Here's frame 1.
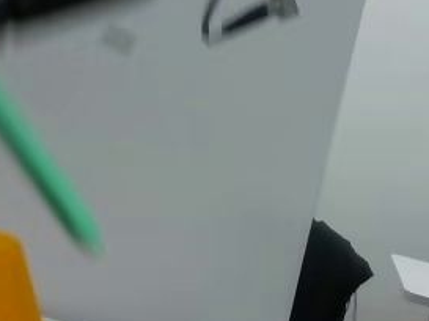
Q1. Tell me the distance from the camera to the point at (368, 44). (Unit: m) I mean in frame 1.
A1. The point at (368, 44) sits about 2.73m away.

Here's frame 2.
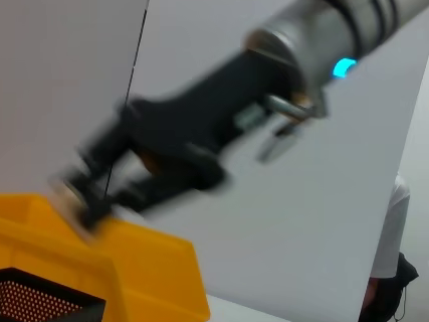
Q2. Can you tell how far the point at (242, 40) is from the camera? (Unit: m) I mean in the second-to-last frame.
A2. Looks like 0.86m.

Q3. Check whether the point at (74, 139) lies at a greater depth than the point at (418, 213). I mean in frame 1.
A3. no

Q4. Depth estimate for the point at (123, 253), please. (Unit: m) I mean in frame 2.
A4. That's 0.58m.

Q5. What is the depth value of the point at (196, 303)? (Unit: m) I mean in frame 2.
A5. 0.56m from the camera.

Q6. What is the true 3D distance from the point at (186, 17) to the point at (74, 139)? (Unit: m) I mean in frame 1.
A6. Somewhere around 0.15m.

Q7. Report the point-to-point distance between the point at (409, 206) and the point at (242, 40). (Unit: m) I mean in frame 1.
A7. Estimated: 1.94m.

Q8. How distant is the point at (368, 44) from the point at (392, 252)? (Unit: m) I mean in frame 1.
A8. Around 0.58m, point to point.

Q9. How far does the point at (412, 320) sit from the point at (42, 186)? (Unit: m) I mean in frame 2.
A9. It's about 2.37m.

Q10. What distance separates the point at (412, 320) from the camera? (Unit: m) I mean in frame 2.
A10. Close to 2.74m.

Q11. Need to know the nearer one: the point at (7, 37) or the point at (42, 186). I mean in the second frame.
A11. The point at (7, 37) sits closer.

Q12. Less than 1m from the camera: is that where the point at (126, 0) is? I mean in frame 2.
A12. yes

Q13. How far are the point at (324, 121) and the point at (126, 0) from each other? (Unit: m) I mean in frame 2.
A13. roughly 0.32m

